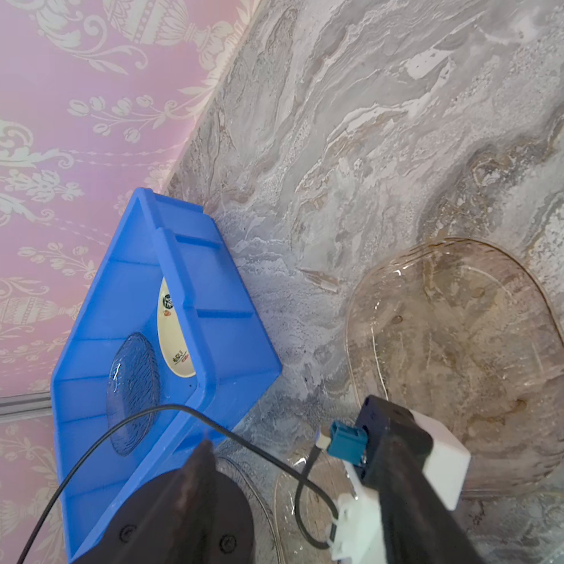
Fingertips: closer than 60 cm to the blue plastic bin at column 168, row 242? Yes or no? Yes.
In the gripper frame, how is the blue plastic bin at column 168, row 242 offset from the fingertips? Left by 11.7 cm; down by 7.8 cm; forward by 26.8 cm.
